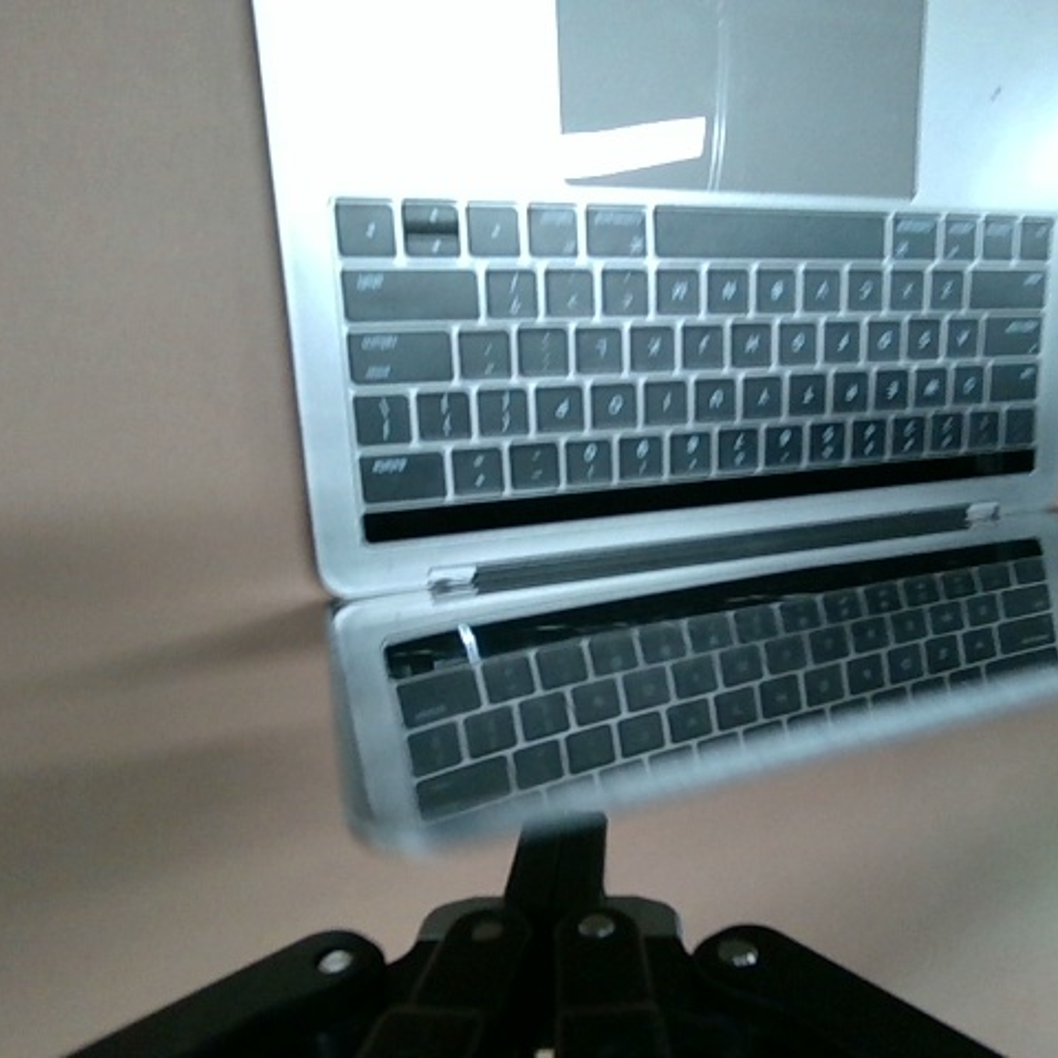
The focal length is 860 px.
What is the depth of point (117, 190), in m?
0.224
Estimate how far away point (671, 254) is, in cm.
27.7
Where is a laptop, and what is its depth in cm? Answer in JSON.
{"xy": [679, 292], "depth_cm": 28.0}
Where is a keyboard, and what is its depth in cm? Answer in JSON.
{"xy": [552, 353], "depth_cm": 27.0}
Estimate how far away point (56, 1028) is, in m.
0.268
